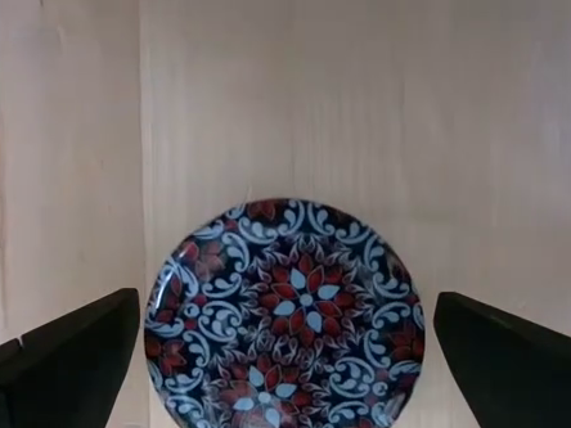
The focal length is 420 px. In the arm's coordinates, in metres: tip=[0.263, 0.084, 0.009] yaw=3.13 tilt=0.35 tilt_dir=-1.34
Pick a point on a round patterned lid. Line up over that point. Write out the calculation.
Round patterned lid: at (284, 315)
Going straight down, the gripper lands at: (285, 308)
Error right in the image ~ 0.000 m
Error up in the image ~ 0.002 m
Image right, in the arm's axes = (cos(yaw), sin(yaw)) = (cos(3.13), sin(3.13)) = (-1.000, 0.012)
Image up, in the arm's axes = (-sin(yaw), cos(yaw)) = (-0.012, -1.000)
Move = error right * image right + error up * image up = 0.000 * (-1.000, 0.012) + 0.002 * (-0.012, -1.000) = (0.000, -0.002) m
New position = tip + move = (0.263, 0.084) + (0.000, -0.002) = (0.263, 0.082) m
Distance to move = sqrt(0.000**2 + (-0.002)**2) = 0.002 m
Already lined up (within 0.02 m)? 0.002 < 0.02, so yes
